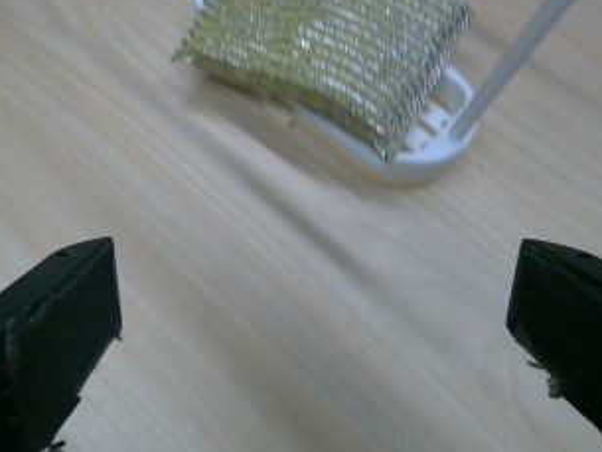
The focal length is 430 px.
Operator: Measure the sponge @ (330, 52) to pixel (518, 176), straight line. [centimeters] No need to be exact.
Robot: About 12 centimeters, straight-line.
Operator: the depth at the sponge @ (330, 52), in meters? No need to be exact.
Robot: Approximately 0.20 meters.
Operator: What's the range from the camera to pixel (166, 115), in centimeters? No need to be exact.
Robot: Roughly 23 centimeters from the viewpoint.
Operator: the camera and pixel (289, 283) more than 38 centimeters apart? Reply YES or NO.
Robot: NO
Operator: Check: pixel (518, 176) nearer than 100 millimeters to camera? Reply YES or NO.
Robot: NO
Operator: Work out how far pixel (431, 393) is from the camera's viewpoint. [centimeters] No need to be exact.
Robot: The camera is 19 centimeters from pixel (431, 393).
